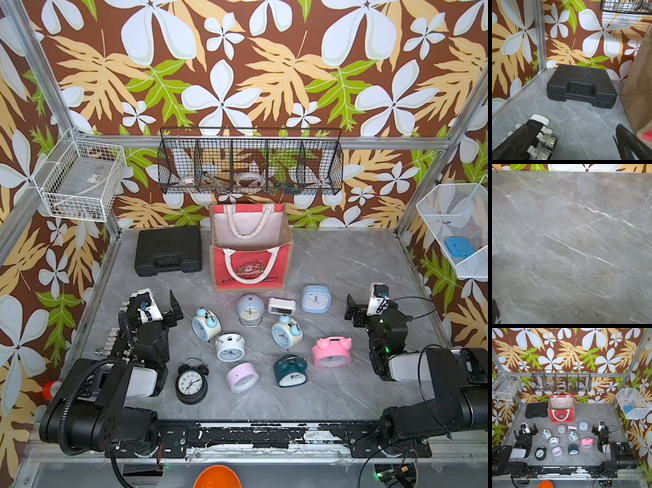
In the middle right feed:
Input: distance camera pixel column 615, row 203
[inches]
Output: 13 in
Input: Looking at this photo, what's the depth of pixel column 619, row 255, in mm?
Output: 251 mm
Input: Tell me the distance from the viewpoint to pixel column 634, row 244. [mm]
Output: 267 mm
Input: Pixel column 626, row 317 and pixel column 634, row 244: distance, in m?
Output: 0.11 m
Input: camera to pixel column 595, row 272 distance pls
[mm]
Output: 232 mm
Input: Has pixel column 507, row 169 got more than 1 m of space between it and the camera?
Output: no
